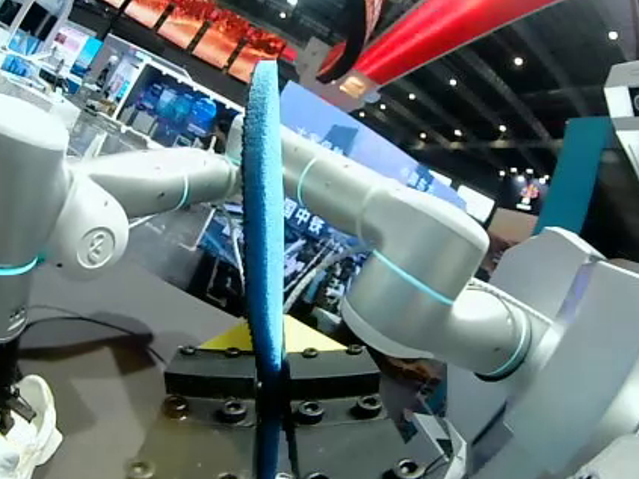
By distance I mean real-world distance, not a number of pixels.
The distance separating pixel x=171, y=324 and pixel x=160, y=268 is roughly 208.9 centimeters.
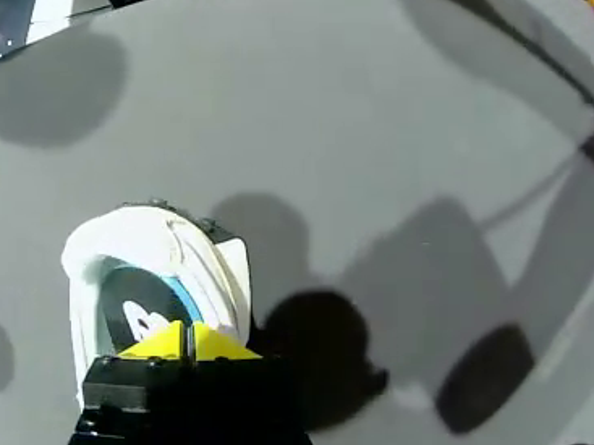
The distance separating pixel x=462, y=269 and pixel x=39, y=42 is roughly 45.6 centimeters.
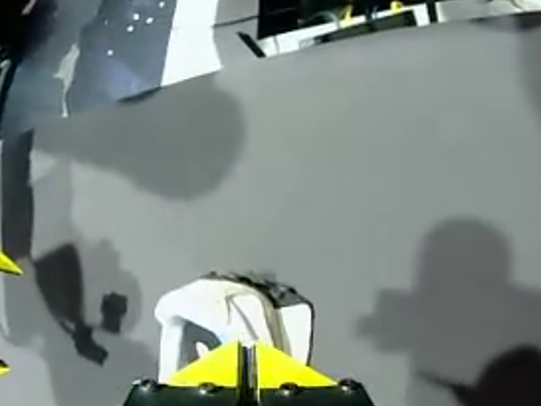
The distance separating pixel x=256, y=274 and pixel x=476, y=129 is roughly 22.7 centimeters.
